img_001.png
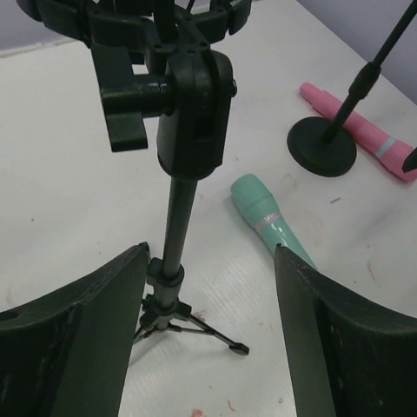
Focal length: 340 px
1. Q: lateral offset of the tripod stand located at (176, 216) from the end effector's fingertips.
left 1.5 cm
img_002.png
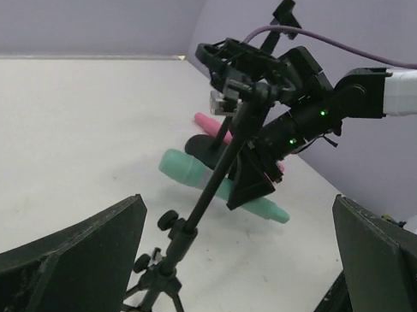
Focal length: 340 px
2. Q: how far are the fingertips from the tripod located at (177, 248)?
approximately 18.1 cm
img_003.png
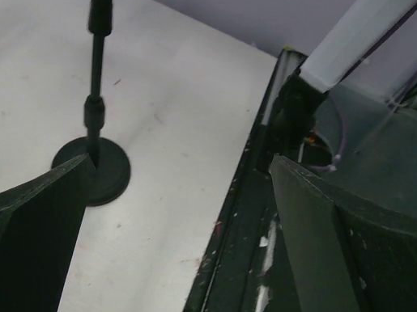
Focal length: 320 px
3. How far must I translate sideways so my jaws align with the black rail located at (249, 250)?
right 8.3 cm
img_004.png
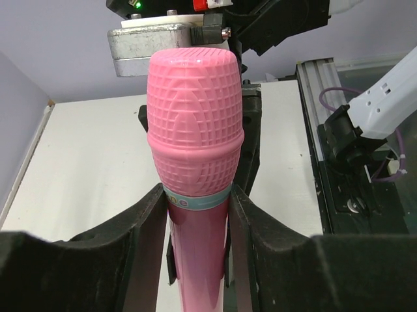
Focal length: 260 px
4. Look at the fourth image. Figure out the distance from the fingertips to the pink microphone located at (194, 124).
approximately 5.8 cm
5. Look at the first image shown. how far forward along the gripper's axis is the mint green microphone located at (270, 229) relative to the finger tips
approximately 16.0 cm
